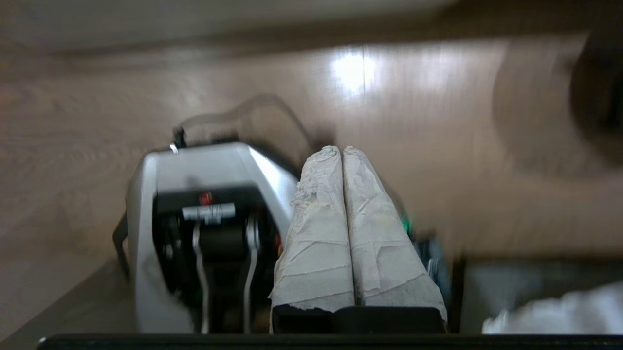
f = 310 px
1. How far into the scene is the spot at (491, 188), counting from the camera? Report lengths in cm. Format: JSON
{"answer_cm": 90.6}
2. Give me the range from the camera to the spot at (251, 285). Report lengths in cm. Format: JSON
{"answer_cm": 77.6}
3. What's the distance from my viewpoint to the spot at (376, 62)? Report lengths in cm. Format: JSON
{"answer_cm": 83.9}
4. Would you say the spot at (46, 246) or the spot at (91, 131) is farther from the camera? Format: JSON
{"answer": "spot at (46, 246)"}
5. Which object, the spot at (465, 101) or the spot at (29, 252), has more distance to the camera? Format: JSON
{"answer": "spot at (29, 252)"}
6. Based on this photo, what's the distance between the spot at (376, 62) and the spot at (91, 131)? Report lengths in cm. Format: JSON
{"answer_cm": 88.6}
